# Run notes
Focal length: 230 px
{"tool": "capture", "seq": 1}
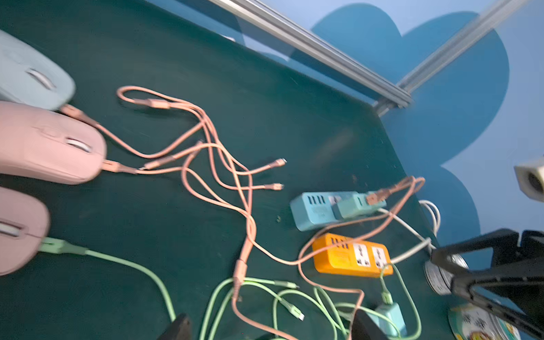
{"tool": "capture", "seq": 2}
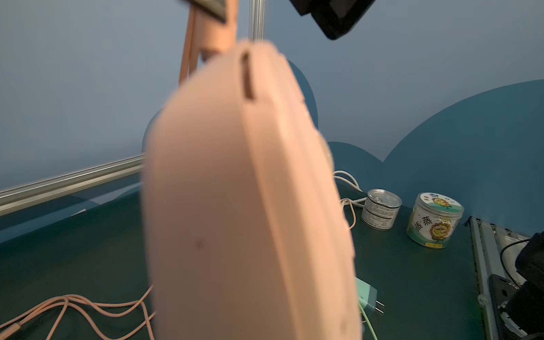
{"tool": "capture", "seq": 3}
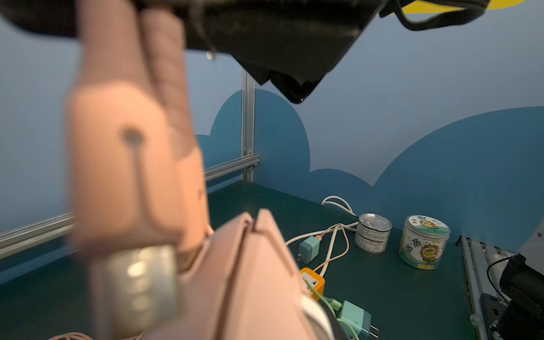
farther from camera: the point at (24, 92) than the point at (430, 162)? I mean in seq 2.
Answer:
No
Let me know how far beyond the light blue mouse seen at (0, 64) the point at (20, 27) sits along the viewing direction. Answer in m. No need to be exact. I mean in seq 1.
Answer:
0.05
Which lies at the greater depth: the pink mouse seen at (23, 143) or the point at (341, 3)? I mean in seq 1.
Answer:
point at (341, 3)
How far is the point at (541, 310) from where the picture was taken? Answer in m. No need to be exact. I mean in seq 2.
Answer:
0.30
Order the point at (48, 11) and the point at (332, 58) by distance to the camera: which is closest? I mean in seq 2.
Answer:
point at (48, 11)
